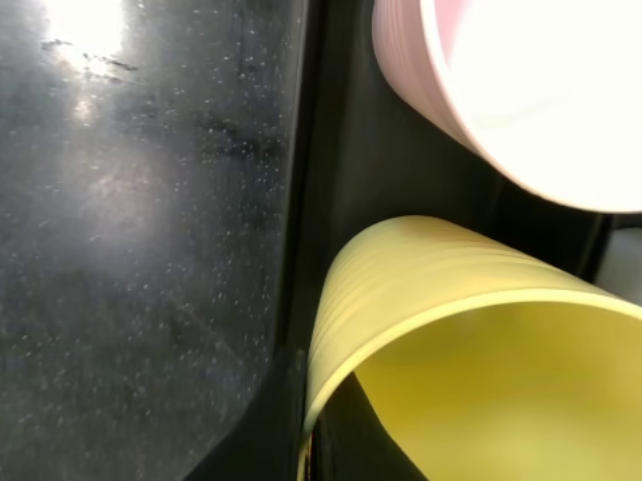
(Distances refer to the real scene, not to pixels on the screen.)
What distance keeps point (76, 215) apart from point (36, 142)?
2.8cm

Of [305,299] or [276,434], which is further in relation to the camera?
[305,299]

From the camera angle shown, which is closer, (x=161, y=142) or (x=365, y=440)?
(x=365, y=440)

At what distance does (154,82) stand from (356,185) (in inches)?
3.06

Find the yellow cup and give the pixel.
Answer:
(495, 361)

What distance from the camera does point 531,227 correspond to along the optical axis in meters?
0.170

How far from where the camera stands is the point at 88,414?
0.176m

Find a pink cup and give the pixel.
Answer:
(537, 94)

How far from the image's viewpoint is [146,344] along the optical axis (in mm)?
169

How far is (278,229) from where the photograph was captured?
0.161m

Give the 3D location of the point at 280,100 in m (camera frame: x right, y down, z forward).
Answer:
(-0.014, -0.047, 0.147)

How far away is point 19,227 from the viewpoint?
147 millimetres

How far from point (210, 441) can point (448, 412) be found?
0.115 meters

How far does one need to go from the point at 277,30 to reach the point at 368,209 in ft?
0.226

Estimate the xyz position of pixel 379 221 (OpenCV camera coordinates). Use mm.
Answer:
(22, -7, 165)

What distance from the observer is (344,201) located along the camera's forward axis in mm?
161

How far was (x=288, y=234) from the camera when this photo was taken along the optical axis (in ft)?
0.533

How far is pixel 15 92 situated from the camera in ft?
0.438
